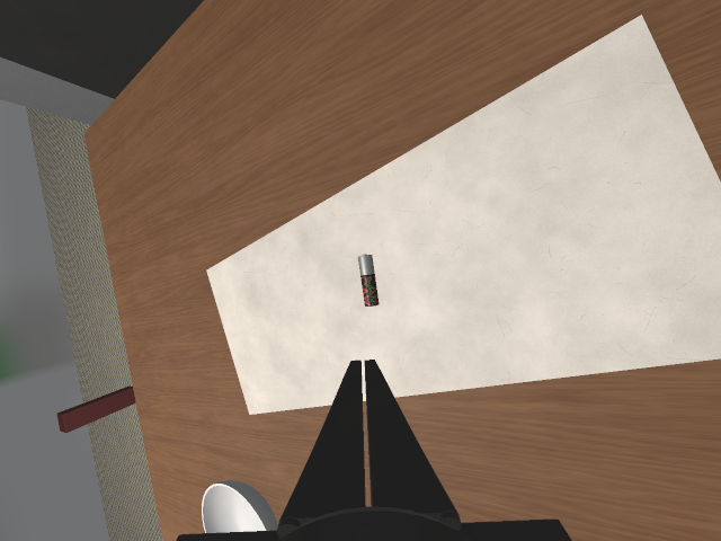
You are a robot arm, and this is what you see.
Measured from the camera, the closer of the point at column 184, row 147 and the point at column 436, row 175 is the point at column 436, row 175.
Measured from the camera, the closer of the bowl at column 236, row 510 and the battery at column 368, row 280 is the battery.
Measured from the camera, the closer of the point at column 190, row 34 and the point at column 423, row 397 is the point at column 423, row 397.
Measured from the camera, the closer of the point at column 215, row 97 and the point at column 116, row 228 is the point at column 215, row 97.
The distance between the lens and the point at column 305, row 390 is 33.2 cm.
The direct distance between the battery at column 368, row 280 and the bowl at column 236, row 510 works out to 43.2 cm.
